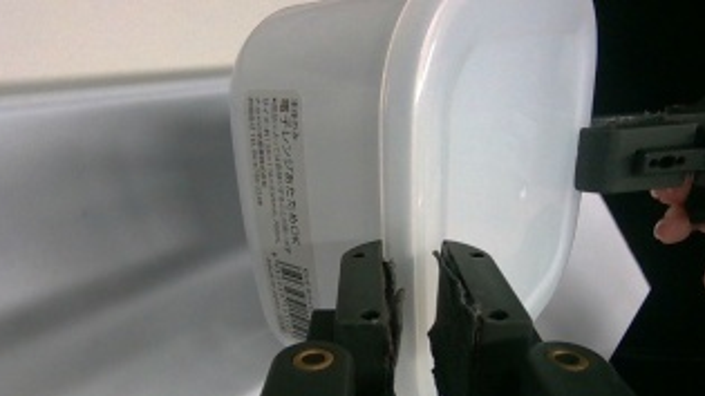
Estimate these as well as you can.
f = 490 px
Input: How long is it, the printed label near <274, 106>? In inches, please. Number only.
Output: 3.0
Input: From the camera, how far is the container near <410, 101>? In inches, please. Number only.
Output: 3.7
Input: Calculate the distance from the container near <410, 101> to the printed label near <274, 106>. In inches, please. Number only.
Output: 2.1
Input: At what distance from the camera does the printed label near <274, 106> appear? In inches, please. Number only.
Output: 5.2
